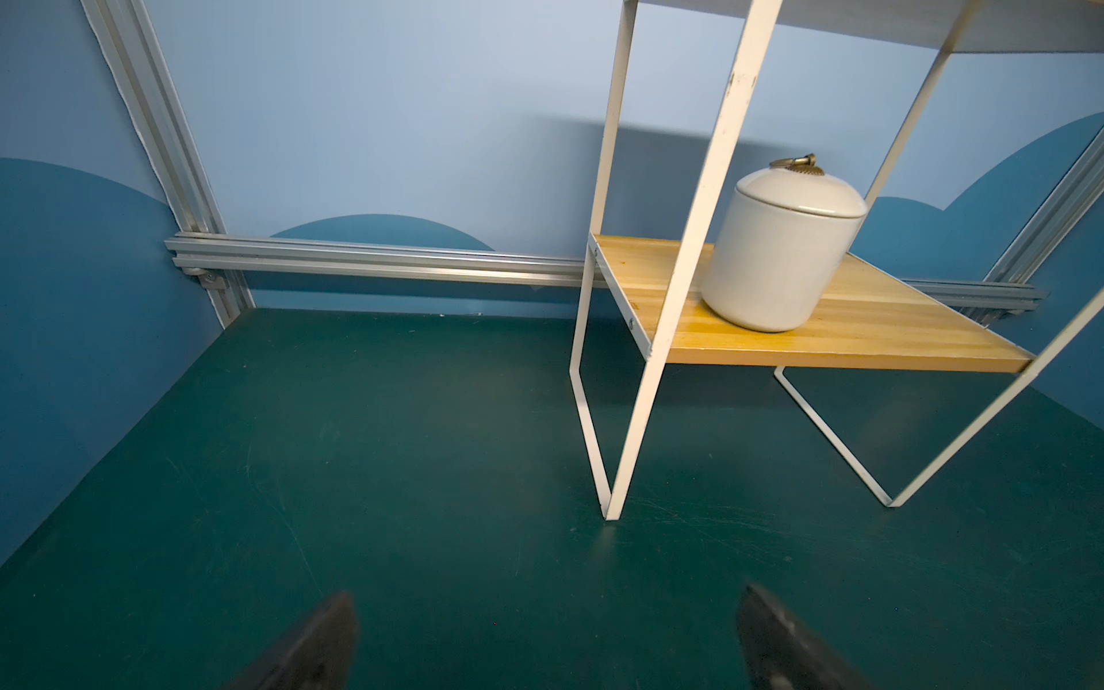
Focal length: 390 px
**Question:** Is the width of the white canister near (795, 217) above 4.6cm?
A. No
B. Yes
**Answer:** B

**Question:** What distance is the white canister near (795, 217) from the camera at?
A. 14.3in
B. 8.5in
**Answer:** B

